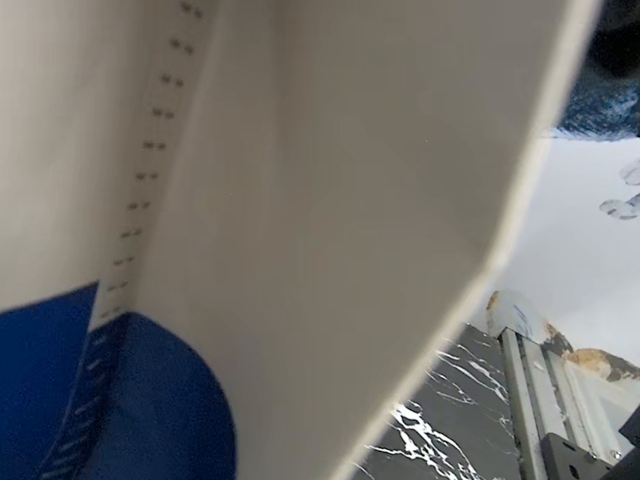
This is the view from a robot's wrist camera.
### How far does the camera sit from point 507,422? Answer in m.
It's about 0.510 m away.

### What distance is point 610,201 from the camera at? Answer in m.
Roughly 0.654 m from the viewpoint.

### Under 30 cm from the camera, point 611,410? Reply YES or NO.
NO

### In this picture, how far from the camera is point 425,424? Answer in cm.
It's 44.2 cm away.

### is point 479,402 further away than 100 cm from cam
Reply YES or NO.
NO

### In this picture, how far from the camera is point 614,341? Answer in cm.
Estimated at 69.4 cm.

